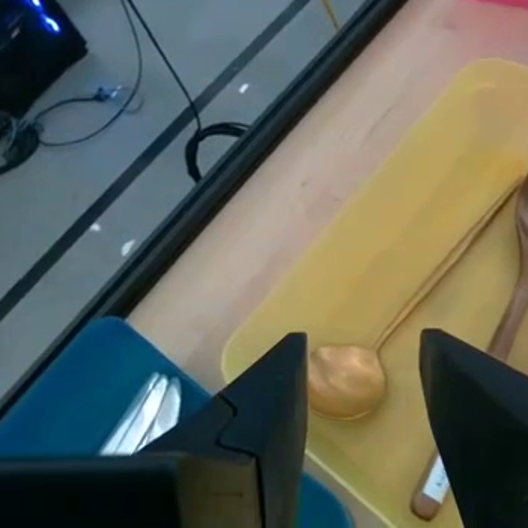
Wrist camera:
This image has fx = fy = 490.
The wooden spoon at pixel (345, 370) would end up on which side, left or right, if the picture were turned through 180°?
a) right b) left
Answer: b
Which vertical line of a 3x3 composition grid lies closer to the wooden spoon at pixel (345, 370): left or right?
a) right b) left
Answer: a
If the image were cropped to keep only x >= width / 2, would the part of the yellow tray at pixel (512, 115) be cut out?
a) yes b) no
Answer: b
